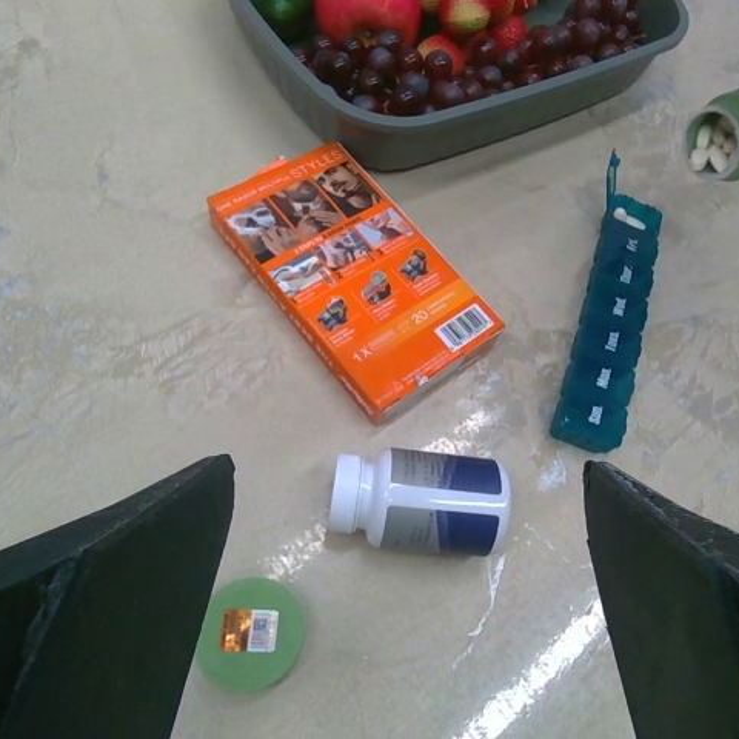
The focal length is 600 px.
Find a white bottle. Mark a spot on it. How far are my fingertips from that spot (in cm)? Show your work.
Where the fingertips would meet: at (406, 473), depth ≈ 14.8 cm
White bottle: at (422, 501), depth ≈ 28.5 cm
Forward = object depth - fingertip depth = 28.5 - 14.8 = 13.7 cm
Right of the fingertips ≈ 0.0 cm
Down from the fingertips ≈ 3.6 cm
Distance = √(forward² + right² + down²) = √(13.7² + 0.0² + 3.6²) = 14.2 cm
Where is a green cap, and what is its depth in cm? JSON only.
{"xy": [251, 631], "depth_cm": 27.5}
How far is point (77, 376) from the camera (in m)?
0.327
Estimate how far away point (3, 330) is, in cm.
32.9
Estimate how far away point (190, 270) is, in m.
0.369
